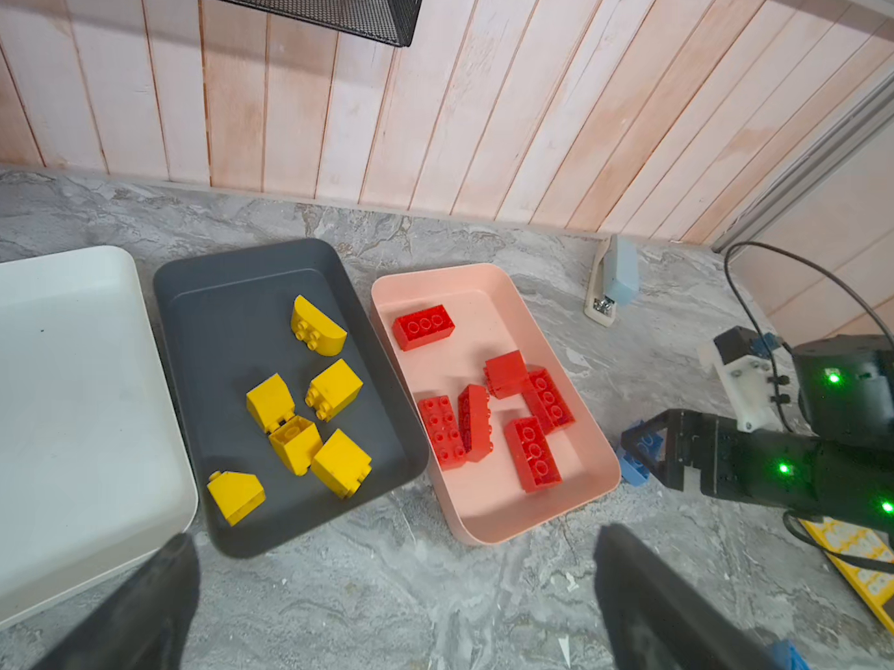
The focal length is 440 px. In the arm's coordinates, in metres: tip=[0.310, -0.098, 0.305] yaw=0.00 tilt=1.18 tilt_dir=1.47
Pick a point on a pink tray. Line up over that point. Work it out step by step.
Pink tray: at (490, 509)
Going straight down, the gripper lands at: (292, 658)
Error right in the picture ≈ 0.167 m
Error up in the picture ≈ 0.105 m
Picture right, in the arm's axes = (cos(yaw), sin(yaw)) = (cos(0.00), sin(0.00)) = (1.000, 0.000)
Picture up, in the arm's axes = (-sin(yaw), cos(yaw)) = (0.000, 1.000)
Move = error right × picture right + error up × picture up = 0.167 × (1.000, 0.000) + 0.105 × (0.000, 1.000) = (0.167, 0.105) m
Target = tip + move = (0.310, -0.098) + (0.167, 0.105) = (0.477, 0.007) m
Length of the move = √(0.167² + 0.105²) = 0.197 m
Lined up before moving (within 0.02 m)? 0.197 ≥ 0.02, so no
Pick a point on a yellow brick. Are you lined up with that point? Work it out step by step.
Yellow brick: at (334, 387)
Going straight down, the gripper lands at: (292, 658)
Error right in the picture ≈ 0.008 m
Error up in the picture ≈ 0.185 m
Picture right, in the arm's axes = (cos(yaw), sin(yaw)) = (cos(0.00), sin(0.00)) = (1.000, 0.000)
Picture up, in the arm's axes = (-sin(yaw), cos(yaw)) = (0.000, 1.000)
Move = error right × picture right + error up × picture up = 0.008 × (1.000, 0.000) + 0.185 × (0.000, 1.000) = (0.008, 0.185) m
Target = tip + move = (0.310, -0.098) + (0.008, 0.185) = (0.318, 0.087) m
Length of the move = √(0.008² + 0.185²) = 0.185 m
Lined up (within 0.02 m)? 0.185 ≥ 0.02, so no
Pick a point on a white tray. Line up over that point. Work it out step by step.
White tray: at (17, 479)
Going straight down, the gripper lands at: (292, 658)
Error right in the picture ≈ -0.219 m
Error up in the picture ≈ 0.098 m
Picture right, in the arm's axes = (cos(yaw), sin(yaw)) = (cos(0.00), sin(0.00)) = (1.000, 0.000)
Picture up, in the arm's axes = (-sin(yaw), cos(yaw)) = (0.000, 1.000)
Move = error right × picture right + error up × picture up = -0.219 × (1.000, 0.000) + 0.098 × (0.000, 1.000) = (-0.219, 0.098) m
Target = tip + move = (0.310, -0.098) + (-0.219, 0.098) = (0.091, 0.000) m
Length of the move = √((-0.219)² + 0.098²) = 0.240 m
Lined up before moving (within 0.02 m)? 0.240 ≥ 0.02, so no
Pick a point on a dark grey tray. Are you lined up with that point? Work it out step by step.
Dark grey tray: at (225, 295)
Going straight down, the gripper lands at: (292, 658)
Error right in the picture ≈ -0.114 m
Error up in the picture ≈ 0.289 m
Picture right, in the arm's axes = (cos(yaw), sin(yaw)) = (cos(0.00), sin(0.00)) = (1.000, 0.000)
Picture up, in the arm's axes = (-sin(yaw), cos(yaw)) = (0.000, 1.000)
Move = error right × picture right + error up × picture up = -0.114 × (1.000, 0.000) + 0.289 × (0.000, 1.000) = (-0.114, 0.289) m
Target = tip + move = (0.310, -0.098) + (-0.114, 0.289) = (0.196, 0.191) m
Length of the move = √((-0.114)² + 0.289²) = 0.311 m
Lined up (within 0.02 m)? 0.311 ≥ 0.02, so no
